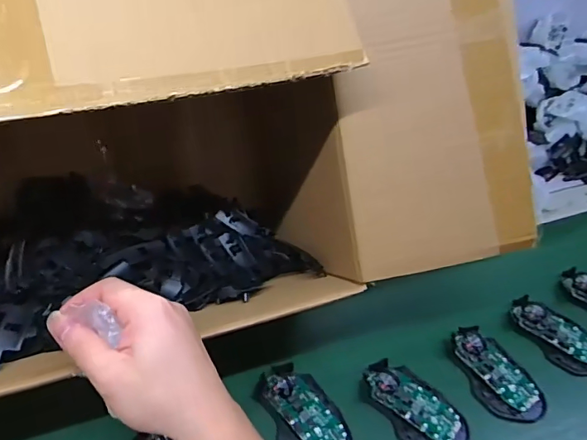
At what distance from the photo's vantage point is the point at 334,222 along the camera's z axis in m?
0.482

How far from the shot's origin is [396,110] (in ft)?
1.802

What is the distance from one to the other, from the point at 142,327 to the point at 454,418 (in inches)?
14.94

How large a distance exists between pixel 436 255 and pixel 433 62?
19.9cm

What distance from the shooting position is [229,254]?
0.495m

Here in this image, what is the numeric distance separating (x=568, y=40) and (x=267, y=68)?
2.581ft

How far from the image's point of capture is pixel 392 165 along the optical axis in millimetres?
576

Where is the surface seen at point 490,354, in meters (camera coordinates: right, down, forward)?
(0.223, 0.157, 0.590)

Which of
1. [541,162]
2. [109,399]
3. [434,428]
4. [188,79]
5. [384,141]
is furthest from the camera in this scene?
[541,162]

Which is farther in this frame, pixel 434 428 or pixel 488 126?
pixel 434 428

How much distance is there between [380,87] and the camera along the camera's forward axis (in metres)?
0.559

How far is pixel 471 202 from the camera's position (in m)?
0.498

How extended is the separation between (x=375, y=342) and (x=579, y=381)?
0.733ft

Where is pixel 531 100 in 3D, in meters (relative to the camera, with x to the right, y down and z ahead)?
(0.386, -0.196, 0.880)

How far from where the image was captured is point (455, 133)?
0.493 m

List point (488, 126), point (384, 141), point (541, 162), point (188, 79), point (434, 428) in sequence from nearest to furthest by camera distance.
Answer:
point (188, 79) < point (488, 126) < point (434, 428) < point (384, 141) < point (541, 162)

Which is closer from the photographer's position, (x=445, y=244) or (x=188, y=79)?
(x=188, y=79)

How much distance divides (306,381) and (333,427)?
0.053 meters

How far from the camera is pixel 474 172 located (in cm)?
48.4

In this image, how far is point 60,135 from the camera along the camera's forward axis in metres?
0.522

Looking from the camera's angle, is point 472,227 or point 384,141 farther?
point 384,141

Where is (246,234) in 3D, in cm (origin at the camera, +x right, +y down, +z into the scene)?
(-5.3, 1.6, 52.2)

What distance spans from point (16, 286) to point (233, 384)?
0.806ft
